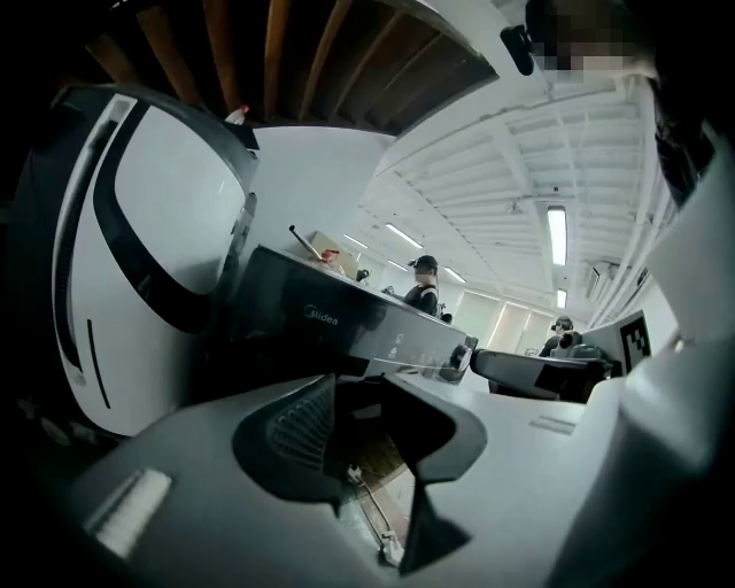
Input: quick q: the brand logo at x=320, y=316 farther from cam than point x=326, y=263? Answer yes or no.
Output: no
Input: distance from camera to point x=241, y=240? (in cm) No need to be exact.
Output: 102cm
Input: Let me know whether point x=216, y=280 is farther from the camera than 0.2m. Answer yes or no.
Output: yes
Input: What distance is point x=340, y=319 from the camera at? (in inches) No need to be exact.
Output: 9in
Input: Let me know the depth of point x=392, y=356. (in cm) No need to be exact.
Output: 28cm
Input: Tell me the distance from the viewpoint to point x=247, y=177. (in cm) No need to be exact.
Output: 36cm
